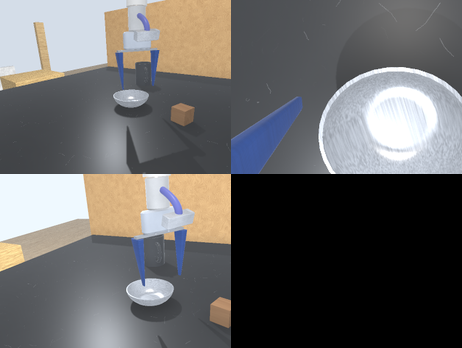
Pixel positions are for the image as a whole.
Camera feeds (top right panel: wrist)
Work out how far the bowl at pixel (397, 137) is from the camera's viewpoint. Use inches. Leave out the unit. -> 9.3
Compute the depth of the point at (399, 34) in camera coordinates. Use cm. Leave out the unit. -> 20.8
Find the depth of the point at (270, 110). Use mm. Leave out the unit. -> 259
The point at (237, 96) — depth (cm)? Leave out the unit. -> 26.0
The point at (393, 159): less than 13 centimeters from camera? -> No.
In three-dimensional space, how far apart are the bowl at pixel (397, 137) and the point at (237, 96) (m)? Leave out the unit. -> 0.146
